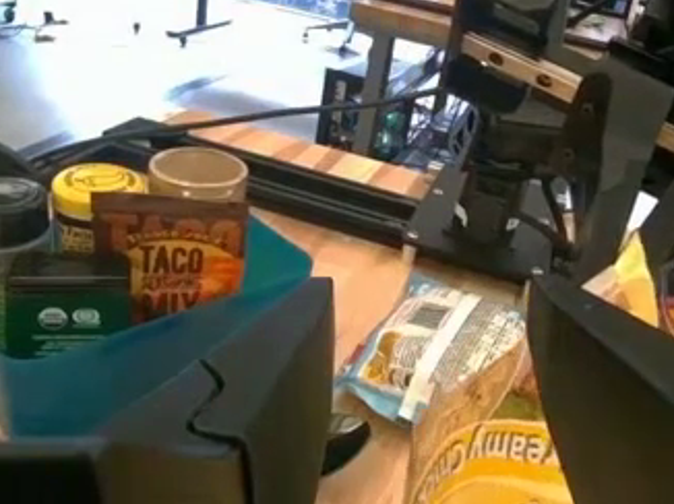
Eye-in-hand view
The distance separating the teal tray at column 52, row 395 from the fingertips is 276 mm.
